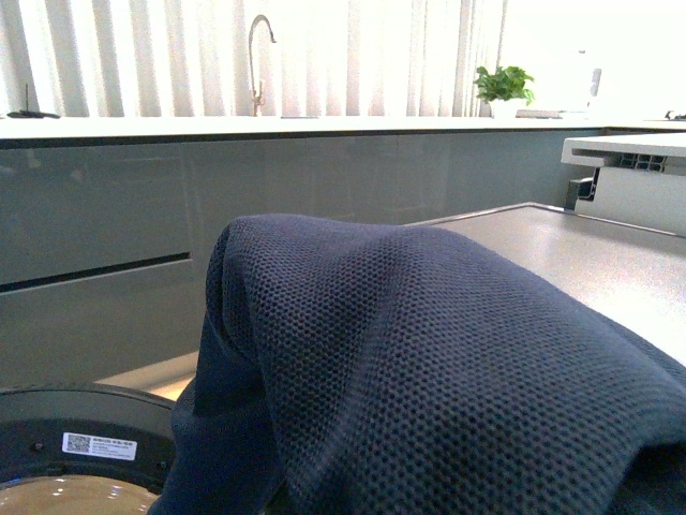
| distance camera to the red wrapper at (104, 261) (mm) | Not in this picture |
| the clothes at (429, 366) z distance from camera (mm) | 60 |
